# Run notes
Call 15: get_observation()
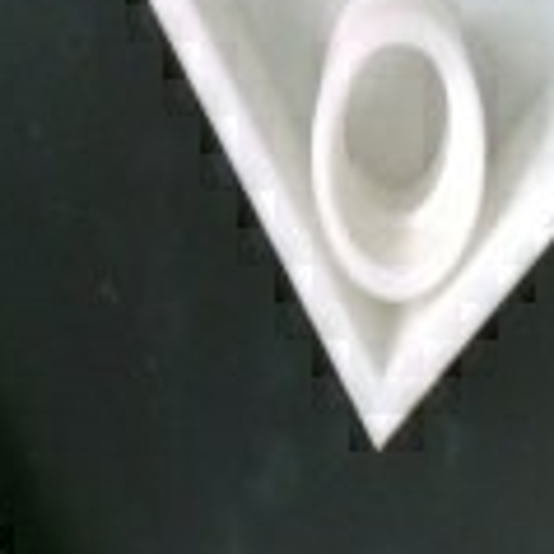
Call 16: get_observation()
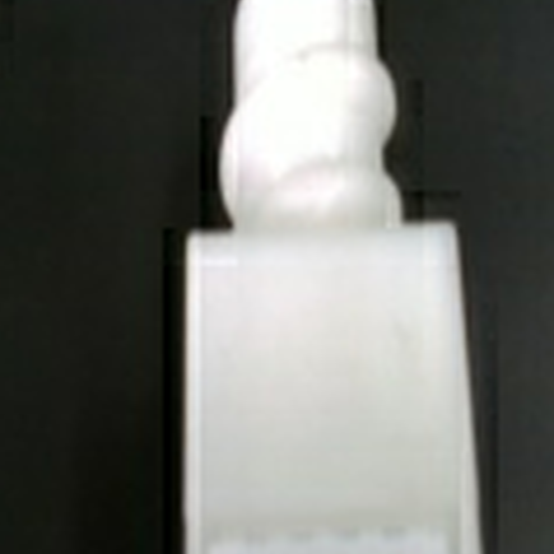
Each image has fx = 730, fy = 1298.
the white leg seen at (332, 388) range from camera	7.7 centimeters
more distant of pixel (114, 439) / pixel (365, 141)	pixel (114, 439)
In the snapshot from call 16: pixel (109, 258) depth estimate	11.4 centimeters
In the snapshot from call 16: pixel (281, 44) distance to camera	8.5 centimeters
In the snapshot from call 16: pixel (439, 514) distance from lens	7.4 centimeters
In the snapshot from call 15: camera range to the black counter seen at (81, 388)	18.9 centimeters
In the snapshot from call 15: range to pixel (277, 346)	17.9 centimeters
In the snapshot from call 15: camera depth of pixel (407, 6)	13.6 centimeters
